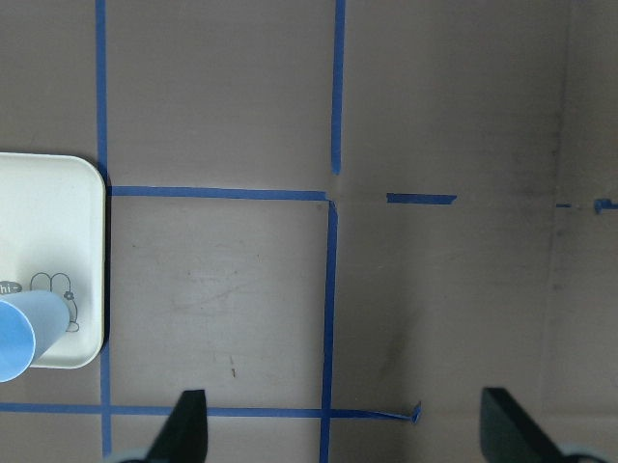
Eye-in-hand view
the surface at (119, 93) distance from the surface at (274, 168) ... 17 centimeters
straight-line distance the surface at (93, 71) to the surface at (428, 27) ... 34 centimeters
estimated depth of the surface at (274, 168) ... 47 centimeters
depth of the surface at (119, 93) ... 45 centimeters
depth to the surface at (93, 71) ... 45 centimeters
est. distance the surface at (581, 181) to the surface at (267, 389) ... 41 centimeters
